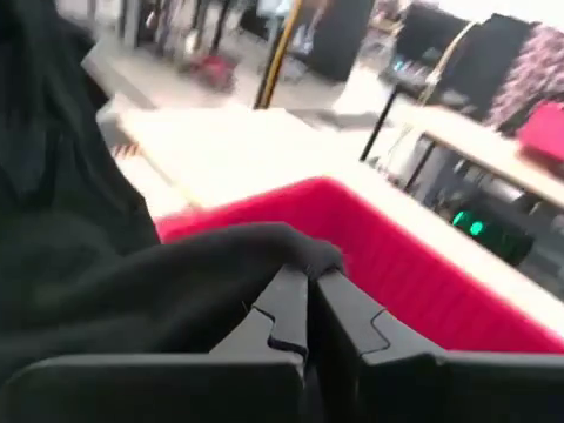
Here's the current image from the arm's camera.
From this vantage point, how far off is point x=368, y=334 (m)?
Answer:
Around 0.066 m
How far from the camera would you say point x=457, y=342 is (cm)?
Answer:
Around 66.8 cm
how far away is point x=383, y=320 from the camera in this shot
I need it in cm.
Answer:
Around 7.1 cm
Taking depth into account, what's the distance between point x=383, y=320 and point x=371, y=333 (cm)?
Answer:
Around 0.6 cm
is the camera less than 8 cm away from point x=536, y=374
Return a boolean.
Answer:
True
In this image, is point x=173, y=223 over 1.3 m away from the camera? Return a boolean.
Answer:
False
